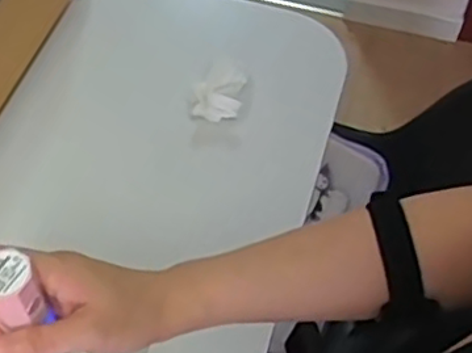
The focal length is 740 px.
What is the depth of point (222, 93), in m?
0.827
